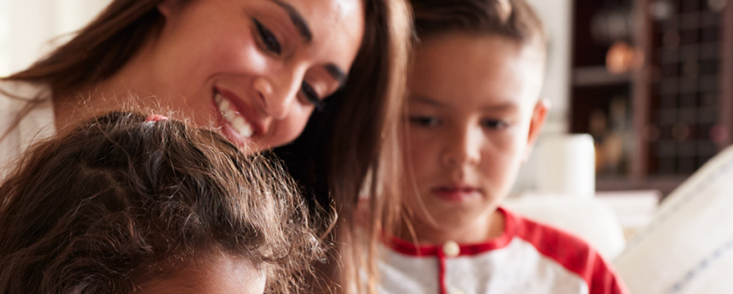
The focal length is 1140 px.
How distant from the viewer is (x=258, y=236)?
0.86 meters

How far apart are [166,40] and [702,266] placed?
34.7 inches

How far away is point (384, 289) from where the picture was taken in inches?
52.9

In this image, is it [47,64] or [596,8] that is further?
[596,8]

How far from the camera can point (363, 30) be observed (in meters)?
1.30

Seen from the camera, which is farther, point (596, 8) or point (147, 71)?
point (596, 8)

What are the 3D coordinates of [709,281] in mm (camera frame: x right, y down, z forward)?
(481, 192, 1692)

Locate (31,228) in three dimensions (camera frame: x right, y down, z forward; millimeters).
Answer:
(-253, 61, 836)

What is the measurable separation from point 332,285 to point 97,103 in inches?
12.5

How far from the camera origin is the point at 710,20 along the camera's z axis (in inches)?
179

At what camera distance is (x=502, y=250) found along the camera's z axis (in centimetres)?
139

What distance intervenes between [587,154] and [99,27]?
4.91 feet

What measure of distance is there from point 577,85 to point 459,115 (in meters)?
3.89

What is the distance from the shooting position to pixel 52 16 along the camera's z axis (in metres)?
5.63

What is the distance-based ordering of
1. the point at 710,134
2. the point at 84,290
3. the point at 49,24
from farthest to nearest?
the point at 49,24, the point at 710,134, the point at 84,290

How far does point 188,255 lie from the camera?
32.2 inches

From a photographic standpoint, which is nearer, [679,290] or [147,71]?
[147,71]

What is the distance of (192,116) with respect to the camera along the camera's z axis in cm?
121

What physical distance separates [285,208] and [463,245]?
475mm

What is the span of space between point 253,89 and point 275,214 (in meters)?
0.32

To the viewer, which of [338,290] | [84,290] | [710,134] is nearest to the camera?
[84,290]

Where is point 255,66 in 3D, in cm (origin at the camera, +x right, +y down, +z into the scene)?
(-12, -9, 121)

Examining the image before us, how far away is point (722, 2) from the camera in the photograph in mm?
4504
